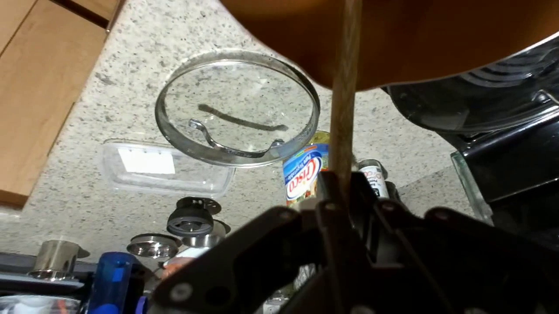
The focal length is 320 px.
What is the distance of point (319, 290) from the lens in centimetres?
8.6

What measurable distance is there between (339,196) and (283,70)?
11.11 inches

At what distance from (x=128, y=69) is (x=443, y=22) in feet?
1.16

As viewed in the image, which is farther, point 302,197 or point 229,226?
point 229,226

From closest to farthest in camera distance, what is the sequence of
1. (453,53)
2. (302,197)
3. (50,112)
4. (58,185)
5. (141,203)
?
(453,53)
(302,197)
(58,185)
(141,203)
(50,112)

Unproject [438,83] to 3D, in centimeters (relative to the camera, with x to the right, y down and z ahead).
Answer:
(18.5, -8.7, 37.9)

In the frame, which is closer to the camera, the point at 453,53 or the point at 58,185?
the point at 453,53

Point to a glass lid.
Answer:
(235, 159)

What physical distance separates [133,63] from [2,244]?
81.6cm

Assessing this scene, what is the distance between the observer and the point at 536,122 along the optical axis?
43.4 cm

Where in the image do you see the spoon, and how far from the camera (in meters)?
(343, 113), 0.162 meters

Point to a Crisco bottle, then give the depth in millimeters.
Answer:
[301,176], 491 millimeters

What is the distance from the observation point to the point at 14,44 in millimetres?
931

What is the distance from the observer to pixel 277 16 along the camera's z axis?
0.17m

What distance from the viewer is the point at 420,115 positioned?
41.0 centimetres

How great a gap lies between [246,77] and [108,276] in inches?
33.25

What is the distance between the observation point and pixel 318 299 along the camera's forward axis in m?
0.08

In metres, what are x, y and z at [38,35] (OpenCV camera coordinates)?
(-0.753, -0.379, 0.993)

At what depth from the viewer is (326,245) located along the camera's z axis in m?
0.10

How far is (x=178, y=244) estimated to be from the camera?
89.5 centimetres
